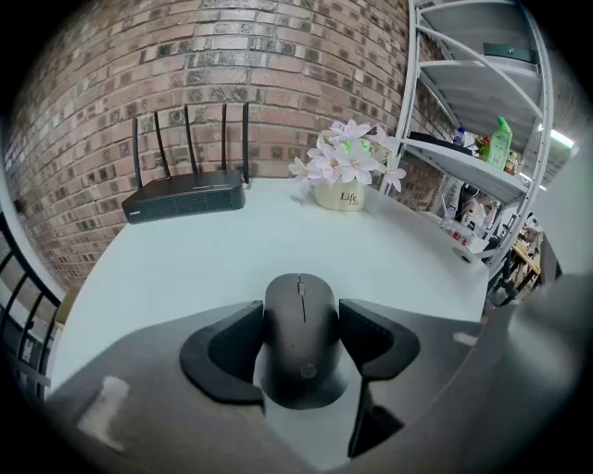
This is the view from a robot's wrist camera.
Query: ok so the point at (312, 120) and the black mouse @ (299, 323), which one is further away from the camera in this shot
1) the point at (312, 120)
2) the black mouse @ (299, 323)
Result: 1) the point at (312, 120)
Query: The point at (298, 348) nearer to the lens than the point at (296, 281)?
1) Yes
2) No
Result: 1) Yes
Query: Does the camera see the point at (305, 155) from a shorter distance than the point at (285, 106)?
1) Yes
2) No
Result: 2) No
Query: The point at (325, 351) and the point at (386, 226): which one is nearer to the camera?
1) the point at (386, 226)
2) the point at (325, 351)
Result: 2) the point at (325, 351)
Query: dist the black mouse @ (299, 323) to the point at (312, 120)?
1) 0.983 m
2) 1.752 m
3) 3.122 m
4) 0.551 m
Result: 4) 0.551 m
